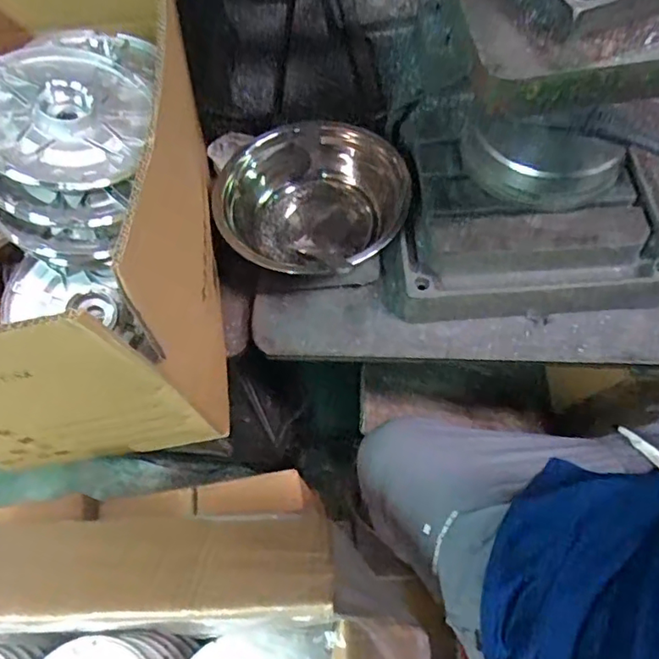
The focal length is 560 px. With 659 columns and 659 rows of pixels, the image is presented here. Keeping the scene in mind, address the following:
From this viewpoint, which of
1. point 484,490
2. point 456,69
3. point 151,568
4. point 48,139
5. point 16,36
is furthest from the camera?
point 456,69

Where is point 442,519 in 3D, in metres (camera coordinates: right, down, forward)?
(0.110, 0.185, 0.547)

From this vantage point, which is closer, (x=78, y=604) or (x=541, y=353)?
(x=78, y=604)

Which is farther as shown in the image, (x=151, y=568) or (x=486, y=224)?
(x=486, y=224)

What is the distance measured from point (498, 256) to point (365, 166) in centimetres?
20.9

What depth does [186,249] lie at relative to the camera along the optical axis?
22.74 inches

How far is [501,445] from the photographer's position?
61.4cm

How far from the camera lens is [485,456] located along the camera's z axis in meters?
0.603

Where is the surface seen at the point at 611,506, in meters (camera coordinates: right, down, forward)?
(0.252, 0.158, 0.502)

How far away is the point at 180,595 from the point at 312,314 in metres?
0.337

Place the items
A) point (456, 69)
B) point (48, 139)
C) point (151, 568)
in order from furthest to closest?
point (456, 69), point (151, 568), point (48, 139)

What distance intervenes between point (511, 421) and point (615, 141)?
1.885ft

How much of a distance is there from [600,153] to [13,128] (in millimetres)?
566

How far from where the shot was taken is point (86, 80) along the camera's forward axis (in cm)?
45.2

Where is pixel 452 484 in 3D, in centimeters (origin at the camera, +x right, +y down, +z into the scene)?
(12.4, 15.7, 56.8)

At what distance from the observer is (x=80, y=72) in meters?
0.451

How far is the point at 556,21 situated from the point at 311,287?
37.5cm

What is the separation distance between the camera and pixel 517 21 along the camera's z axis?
424 mm

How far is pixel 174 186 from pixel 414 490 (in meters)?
0.394

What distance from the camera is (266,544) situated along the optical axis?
1.626ft

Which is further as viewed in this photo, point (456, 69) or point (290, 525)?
point (456, 69)

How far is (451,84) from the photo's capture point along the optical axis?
74.2 cm

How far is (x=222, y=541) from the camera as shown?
0.507m
